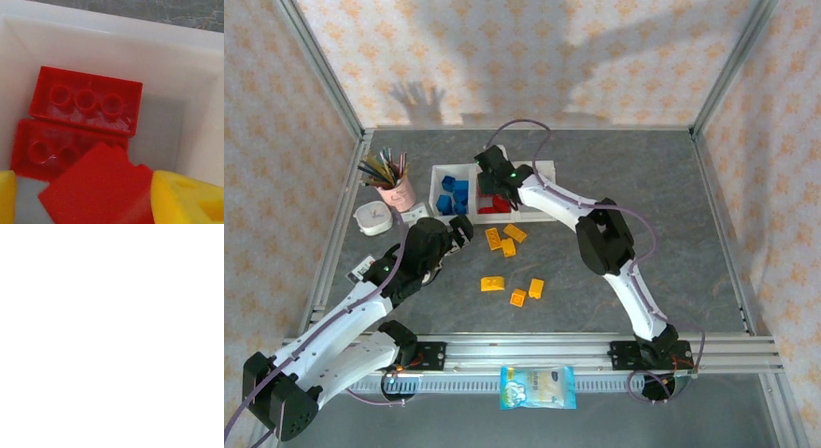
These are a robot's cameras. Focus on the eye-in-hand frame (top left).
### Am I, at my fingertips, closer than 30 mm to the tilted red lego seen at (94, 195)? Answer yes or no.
yes

